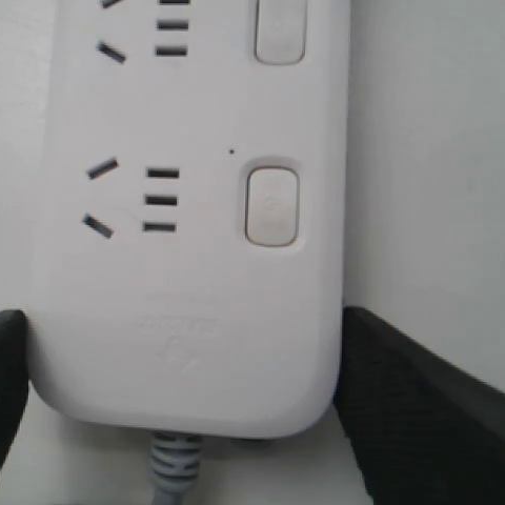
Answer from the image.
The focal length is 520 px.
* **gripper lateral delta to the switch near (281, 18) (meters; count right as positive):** 0.022
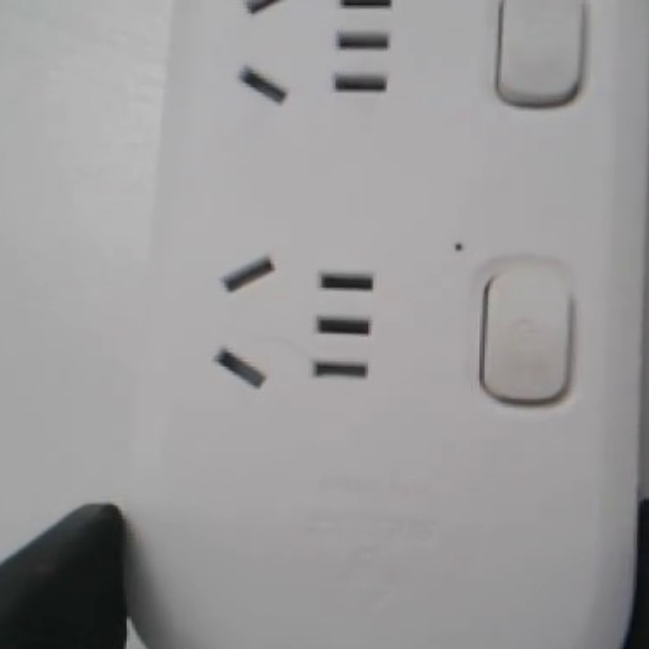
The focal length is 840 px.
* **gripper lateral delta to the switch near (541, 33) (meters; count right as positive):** 0.023
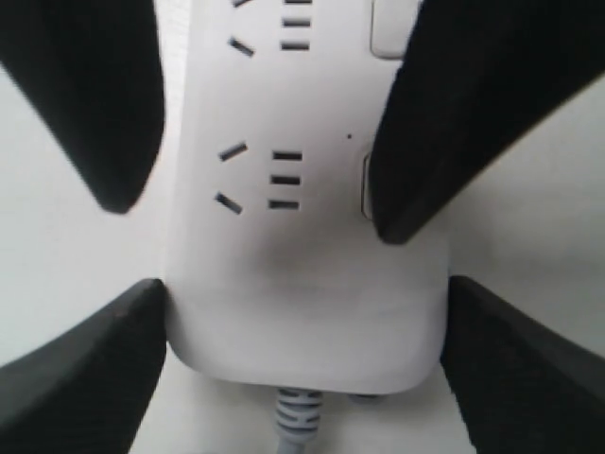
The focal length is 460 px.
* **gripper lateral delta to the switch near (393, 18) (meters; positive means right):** 0.022
